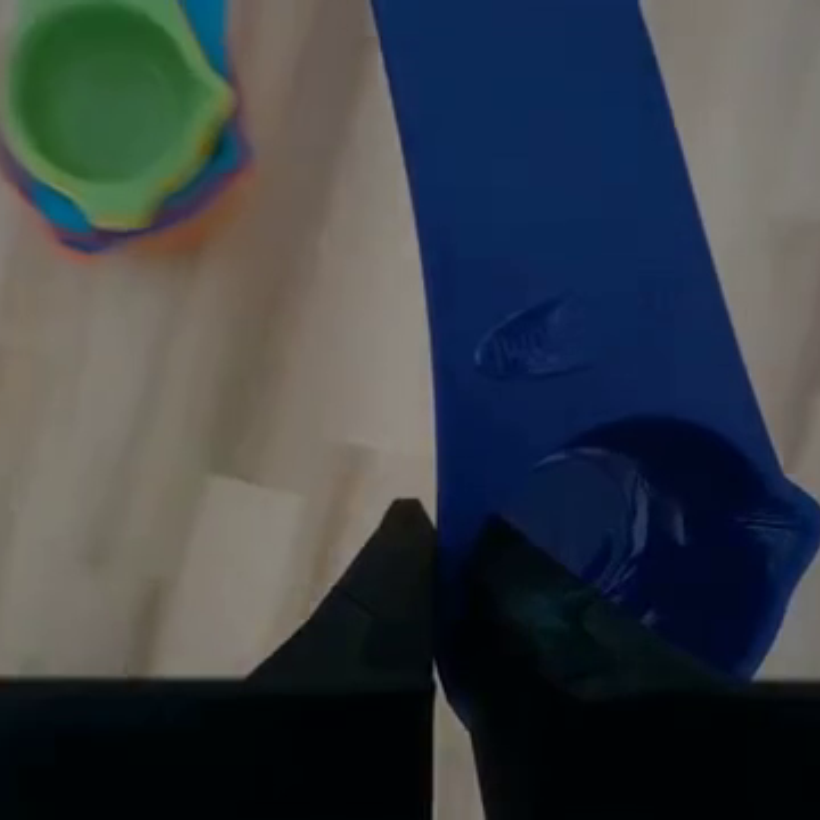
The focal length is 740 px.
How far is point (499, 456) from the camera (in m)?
0.104
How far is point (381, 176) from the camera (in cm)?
31.2
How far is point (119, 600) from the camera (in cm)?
30.7
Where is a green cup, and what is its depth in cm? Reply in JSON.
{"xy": [115, 103], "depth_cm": 23.7}
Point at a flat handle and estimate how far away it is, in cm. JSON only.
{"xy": [531, 228], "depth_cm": 10.8}
